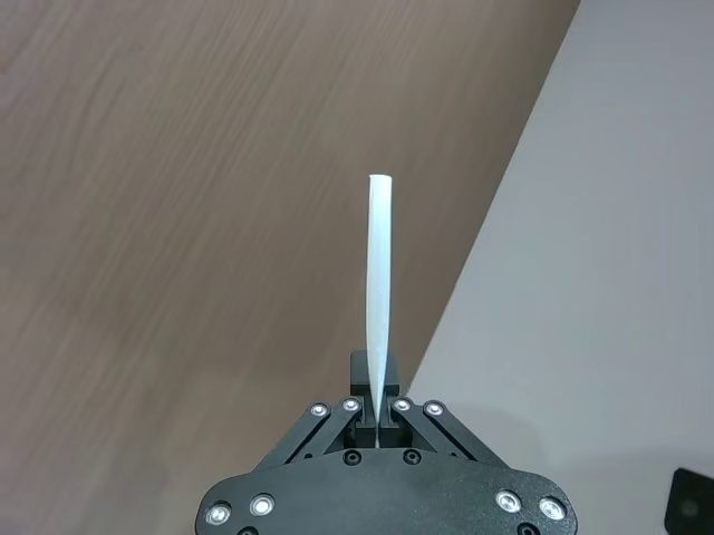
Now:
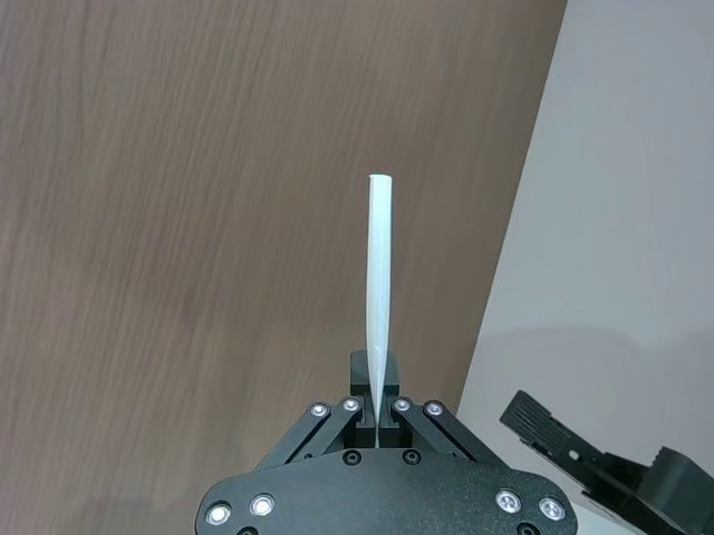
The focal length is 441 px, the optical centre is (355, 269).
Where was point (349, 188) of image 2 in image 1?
[287, 251]
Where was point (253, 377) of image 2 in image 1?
[154, 409]
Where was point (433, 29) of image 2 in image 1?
[390, 131]
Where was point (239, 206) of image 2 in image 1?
[179, 250]
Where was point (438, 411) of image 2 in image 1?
on the gripper
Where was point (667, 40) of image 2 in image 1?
[581, 184]
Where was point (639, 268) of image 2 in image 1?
[531, 370]
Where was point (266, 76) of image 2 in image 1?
[231, 144]
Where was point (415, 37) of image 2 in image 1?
[373, 134]
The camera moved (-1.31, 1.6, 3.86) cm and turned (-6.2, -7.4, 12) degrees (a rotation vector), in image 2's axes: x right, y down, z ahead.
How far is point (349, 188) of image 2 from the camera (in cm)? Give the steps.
Same point in image 1: (287, 251)
Lens distortion: small
Without the rotation = (287, 251) rotated by (6.2, 7.4, -12) degrees = (337, 212)
Disparity in y = 212 - 188 = 24 px
Pixels from centre = 212 - 269 = -57 px
Depth = (focal length * move down - pixels from centre * move ahead) / disparity = (441 * 1.6 - (-57) * 3.86) / 24 = (705.6 - (-220.02)) / 24 = 925.62 / 24 = 38.6 cm
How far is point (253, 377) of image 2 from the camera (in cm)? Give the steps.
Same point in image 1: (154, 409)
Lens distortion: small
Without the rotation = (154, 409) rotated by (6.2, 7.4, -12) degrees = (250, 383)
Disparity in y = 383 - 377 = 6 px, too small to triangulate
Depth by eye ≈ 35.3 cm
